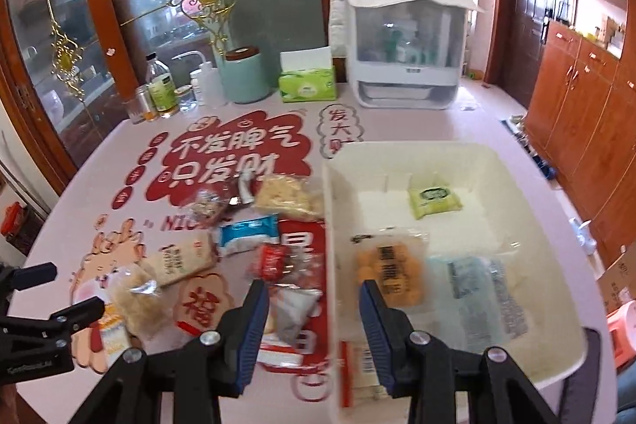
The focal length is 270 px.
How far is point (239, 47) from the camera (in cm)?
61.9
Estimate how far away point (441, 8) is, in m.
0.365
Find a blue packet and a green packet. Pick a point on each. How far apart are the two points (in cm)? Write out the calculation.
Blue packet: pixel (242, 236), depth ≈ 33.4 cm
Green packet: pixel (313, 85), depth ≈ 56.7 cm
Difference in the image plane ≈ 33.8 cm
Depth difference = 56.7 - 33.4 = 23.3 cm
Total distance = √(difference in the image plane² + depth difference²) = √(33.8² + 23.3²) = 41.1 cm
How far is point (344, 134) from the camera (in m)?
0.497
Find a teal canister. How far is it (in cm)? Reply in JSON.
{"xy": [245, 79], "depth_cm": 58.0}
